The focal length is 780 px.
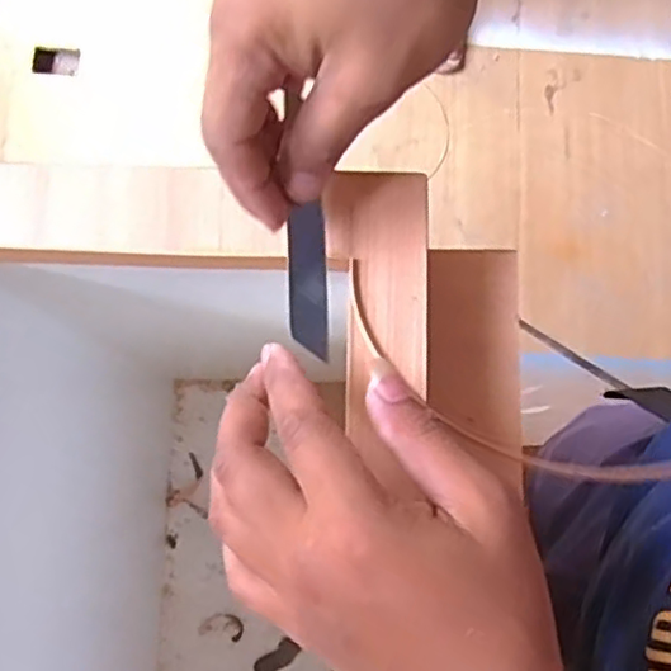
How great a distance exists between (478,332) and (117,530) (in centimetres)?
56.2

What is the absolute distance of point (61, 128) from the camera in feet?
5.534

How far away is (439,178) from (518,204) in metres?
0.174

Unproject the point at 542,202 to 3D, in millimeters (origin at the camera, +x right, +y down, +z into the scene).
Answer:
(434, -280, 1629)

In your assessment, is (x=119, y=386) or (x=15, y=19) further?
(x=15, y=19)

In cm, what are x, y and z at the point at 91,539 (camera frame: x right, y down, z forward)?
(-24.8, 20.8, 79.2)

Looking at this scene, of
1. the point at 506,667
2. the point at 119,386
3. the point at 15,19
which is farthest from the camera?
the point at 15,19

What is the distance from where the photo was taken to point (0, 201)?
1.036ft

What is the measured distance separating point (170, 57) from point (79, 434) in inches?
46.73

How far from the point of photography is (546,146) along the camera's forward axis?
162.3cm

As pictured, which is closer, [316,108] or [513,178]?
[316,108]

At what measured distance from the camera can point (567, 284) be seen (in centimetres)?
164.6

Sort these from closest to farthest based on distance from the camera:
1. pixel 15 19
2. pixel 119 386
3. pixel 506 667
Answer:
pixel 506 667
pixel 119 386
pixel 15 19

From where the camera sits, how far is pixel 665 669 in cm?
31.8

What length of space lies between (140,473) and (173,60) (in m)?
1.208

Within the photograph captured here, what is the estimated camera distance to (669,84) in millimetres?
1608

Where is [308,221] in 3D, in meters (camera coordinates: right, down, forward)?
(-0.010, -0.043, 0.293)

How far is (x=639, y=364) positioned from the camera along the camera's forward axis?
1.574 metres

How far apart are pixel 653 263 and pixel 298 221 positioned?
4.939ft

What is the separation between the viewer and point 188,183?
319 millimetres

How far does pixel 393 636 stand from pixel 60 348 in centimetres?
62.5

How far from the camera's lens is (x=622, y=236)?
163.0cm

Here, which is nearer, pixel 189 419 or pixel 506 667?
pixel 506 667
